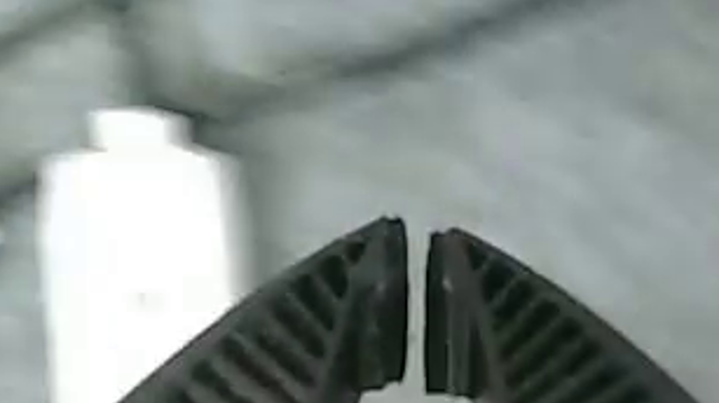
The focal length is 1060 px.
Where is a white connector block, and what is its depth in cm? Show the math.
Location: (141, 209)
Edge pixels: (44, 275), (244, 257)
Size in the image = sqrt((244 - 44)^2 + (275 - 257)^2) = 201 px
True size: about 4.0 cm
Depth = focal length * true size / size in the image = 1060 * 4.0 / 201 = 21.1 cm
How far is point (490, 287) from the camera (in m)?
0.119
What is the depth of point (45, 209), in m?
0.211
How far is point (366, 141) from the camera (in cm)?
21.1
